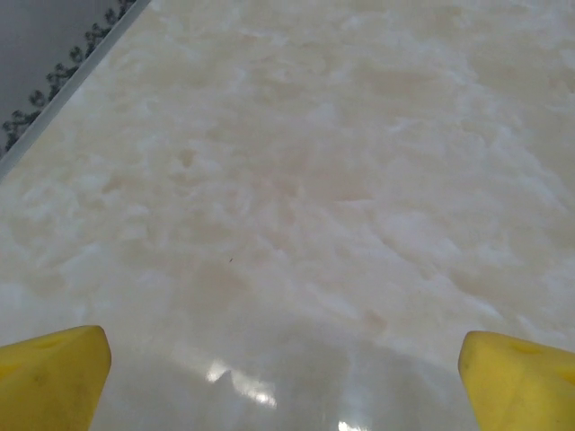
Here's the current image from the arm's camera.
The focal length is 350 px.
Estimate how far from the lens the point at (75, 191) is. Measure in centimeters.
About 21.7 cm from the camera.

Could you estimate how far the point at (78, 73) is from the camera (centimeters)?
It's about 27.5 cm away.

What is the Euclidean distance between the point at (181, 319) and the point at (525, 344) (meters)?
About 0.146 m apart.

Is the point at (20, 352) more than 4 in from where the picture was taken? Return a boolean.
false

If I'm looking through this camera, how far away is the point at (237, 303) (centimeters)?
The point at (237, 303) sits about 18.0 cm away.

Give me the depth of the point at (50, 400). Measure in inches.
Around 2.9 in.

